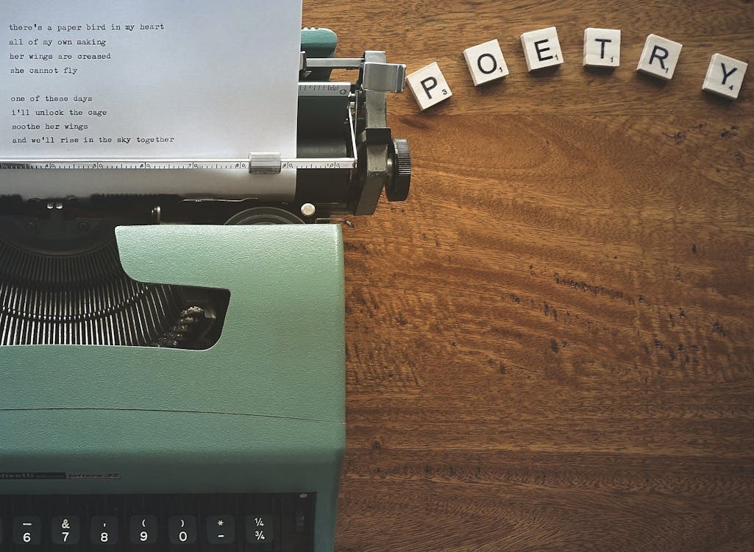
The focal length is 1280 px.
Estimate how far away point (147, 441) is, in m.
0.514
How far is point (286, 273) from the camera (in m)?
0.525
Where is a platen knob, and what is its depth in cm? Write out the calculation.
Location: (399, 172)
Edge pixels: (396, 201), (402, 139)
Span in the image = √((402 - 396)² + (201 - 139)²) = 62 px
Real span ≈ 2.7 cm
Depth = focal length × real span / span in the image = 1280 × 2.7 / 62 = 55.7 cm
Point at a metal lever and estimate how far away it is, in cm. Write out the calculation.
Location: (368, 71)
Edge pixels: (301, 58), (404, 81)
Span in the image = √((404 - 301)² + (81 - 58)²) = 106 px
Real span ≈ 4.6 cm
Depth = focal length × real span / span in the image = 1280 × 4.6 / 106 = 55.5 cm
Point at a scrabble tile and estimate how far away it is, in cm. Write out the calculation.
Location: (428, 86)
Edge pixels: (419, 69), (438, 102)
Span in the image = √((438 - 419)² + (102 - 69)²) = 38 px
Real span ≈ 1.9 cm
Depth = focal length × real span / span in the image = 1280 × 1.9 / 38 = 64.0 cm
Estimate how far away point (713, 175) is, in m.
0.677
